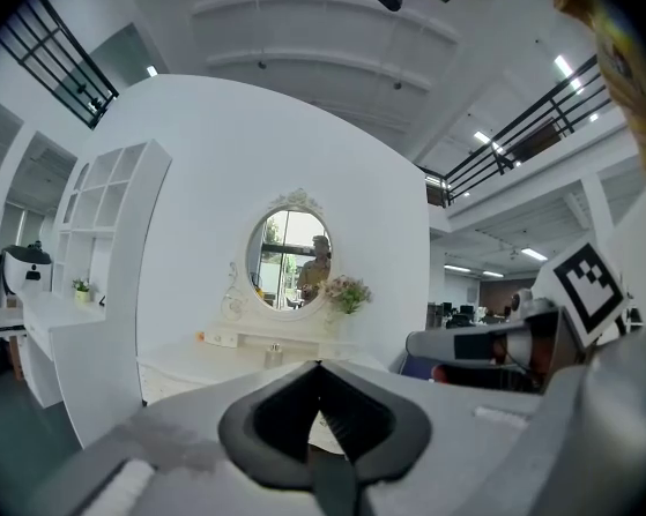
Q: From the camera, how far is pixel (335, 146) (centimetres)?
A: Roughly 106.5 cm.
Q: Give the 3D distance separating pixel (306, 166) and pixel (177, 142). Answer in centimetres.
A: Roughly 106.1 cm.
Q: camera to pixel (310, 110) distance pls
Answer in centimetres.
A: Roughly 111.8 cm.
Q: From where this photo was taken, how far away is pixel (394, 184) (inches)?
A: Roughly 42.8 in.
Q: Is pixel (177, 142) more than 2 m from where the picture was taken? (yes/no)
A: No.
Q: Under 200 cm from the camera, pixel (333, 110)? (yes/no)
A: No.
